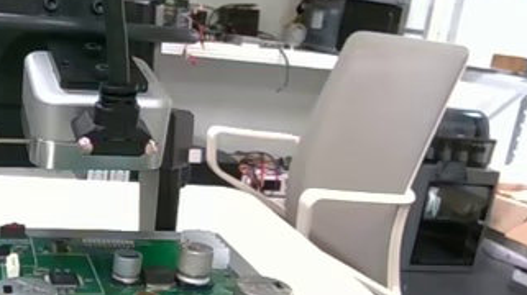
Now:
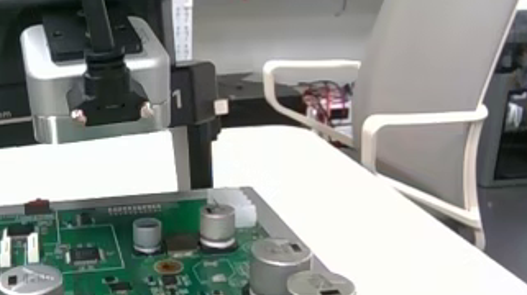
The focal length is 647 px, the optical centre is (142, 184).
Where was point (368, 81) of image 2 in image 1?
[305, 156]
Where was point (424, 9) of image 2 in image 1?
[363, 93]
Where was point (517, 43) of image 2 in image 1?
[440, 138]
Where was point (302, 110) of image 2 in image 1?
[239, 177]
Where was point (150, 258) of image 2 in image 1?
[128, 288]
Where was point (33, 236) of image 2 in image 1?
[13, 257]
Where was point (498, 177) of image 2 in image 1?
[414, 262]
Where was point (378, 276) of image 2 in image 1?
out of view
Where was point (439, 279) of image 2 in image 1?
out of view
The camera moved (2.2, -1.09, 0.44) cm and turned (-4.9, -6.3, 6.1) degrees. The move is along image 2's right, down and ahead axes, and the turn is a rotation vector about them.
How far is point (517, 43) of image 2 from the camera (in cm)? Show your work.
In image 1: (440, 138)
Lens distortion: too large to triangulate
Depth ≈ 259.6 cm
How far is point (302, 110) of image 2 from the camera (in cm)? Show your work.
In image 1: (239, 177)
Lens distortion: small
With the camera's turn undone = (239, 177) rotated by (4.9, 6.3, -6.1) degrees = (310, 106)
Shift in x = 310 - 302 = 8 px, too small to triangulate
Depth ≈ 257.5 cm
